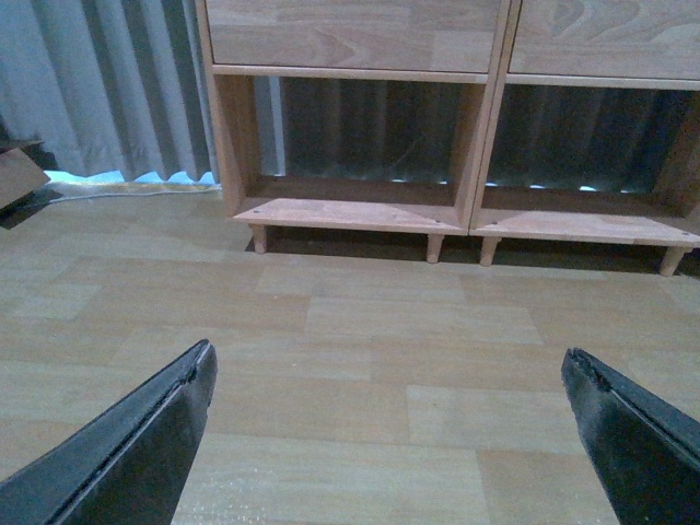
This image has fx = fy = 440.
<question>what is distance of the point at x=287, y=50 to the camera
I need it in mm. Digits only.</question>
<answer>907</answer>
<question>Work out how far the point at x=41, y=127 is from the floor near x=360, y=316. I need it in mm. Digits only.</question>
<answer>1316</answer>
<question>How far off is the floor near x=360, y=316 from whoever took this picture? I need it in mm. Digits only.</question>
<answer>935</answer>
<question>What's the distance to the point at x=38, y=47 from the camera position? I need it in mm. Digits only.</question>
<answer>1321</answer>
<question>Out of the point at x=155, y=230 and the point at x=489, y=115, which is closer in?</question>
<answer>point at x=489, y=115</answer>
